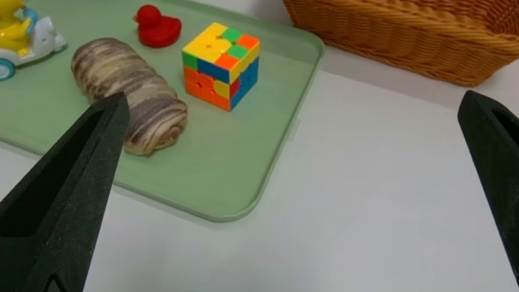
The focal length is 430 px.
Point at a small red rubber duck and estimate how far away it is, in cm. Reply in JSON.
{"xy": [158, 27], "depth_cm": 48.2}
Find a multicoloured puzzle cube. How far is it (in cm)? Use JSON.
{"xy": [220, 53], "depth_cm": 40.6}
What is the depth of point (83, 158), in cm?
9.1
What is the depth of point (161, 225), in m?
0.351
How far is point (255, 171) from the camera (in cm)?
38.7
